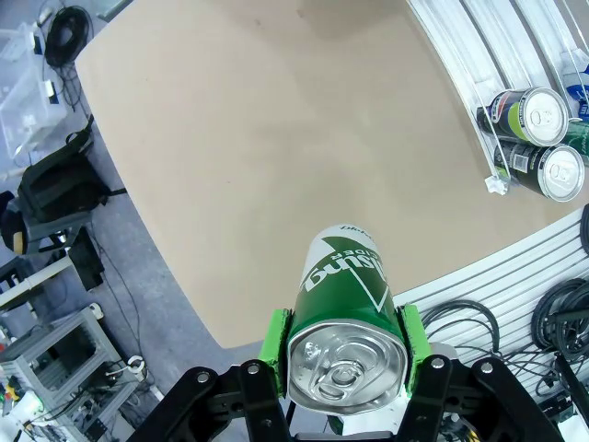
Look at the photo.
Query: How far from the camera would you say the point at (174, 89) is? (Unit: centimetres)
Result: 43.9cm
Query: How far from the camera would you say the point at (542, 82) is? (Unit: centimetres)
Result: 32.4cm
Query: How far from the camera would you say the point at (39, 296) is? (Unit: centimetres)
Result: 200.2cm
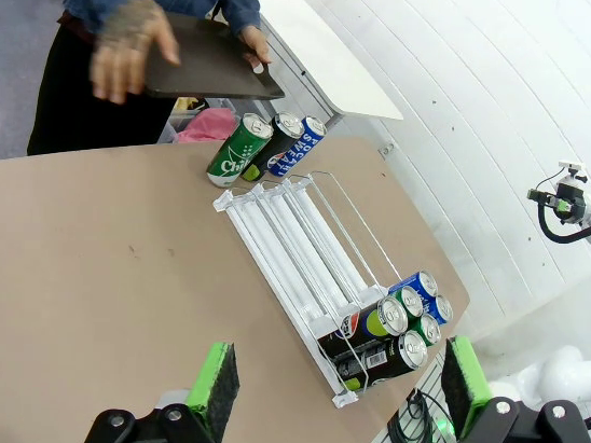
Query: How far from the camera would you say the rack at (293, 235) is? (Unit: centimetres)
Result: 69.0cm
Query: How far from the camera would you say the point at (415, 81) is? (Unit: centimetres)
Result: 197.4cm
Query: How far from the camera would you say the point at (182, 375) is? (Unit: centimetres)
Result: 43.4cm
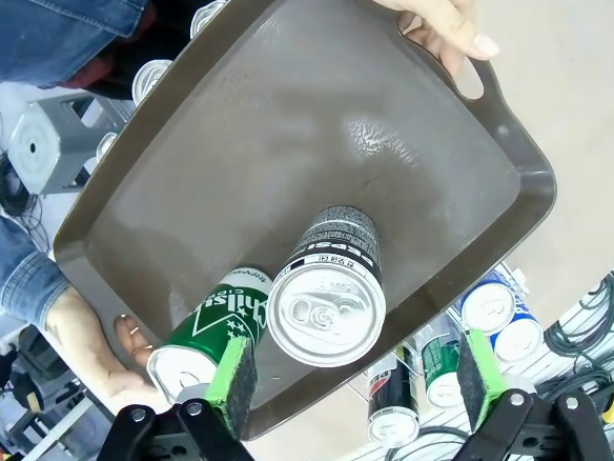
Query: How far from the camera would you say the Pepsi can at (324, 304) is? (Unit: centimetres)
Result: 17.0cm
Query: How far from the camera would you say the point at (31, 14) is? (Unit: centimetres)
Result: 30.3cm
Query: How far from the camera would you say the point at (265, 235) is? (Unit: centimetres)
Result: 32.0cm
